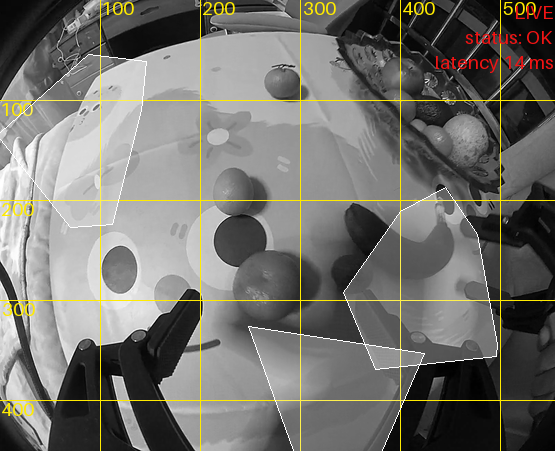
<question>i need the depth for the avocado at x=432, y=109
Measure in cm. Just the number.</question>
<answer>17.7</answer>
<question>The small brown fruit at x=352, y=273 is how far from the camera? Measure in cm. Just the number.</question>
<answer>14.2</answer>
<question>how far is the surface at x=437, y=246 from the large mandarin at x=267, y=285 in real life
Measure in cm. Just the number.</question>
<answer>15.8</answer>
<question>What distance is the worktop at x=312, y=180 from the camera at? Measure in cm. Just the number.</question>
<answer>18.4</answer>
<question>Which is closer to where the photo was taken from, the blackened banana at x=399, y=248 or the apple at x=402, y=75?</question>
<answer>blackened banana</answer>
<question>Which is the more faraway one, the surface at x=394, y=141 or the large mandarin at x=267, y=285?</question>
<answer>surface at x=394, y=141</answer>
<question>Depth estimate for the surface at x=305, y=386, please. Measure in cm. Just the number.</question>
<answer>14.2</answer>
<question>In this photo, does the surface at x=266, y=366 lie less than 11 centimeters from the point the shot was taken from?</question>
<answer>no</answer>
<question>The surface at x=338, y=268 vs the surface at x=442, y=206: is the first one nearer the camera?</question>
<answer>yes</answer>
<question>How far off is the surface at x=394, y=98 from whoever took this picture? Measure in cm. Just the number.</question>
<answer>17.6</answer>
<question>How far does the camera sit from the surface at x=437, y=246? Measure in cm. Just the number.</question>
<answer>15.6</answer>
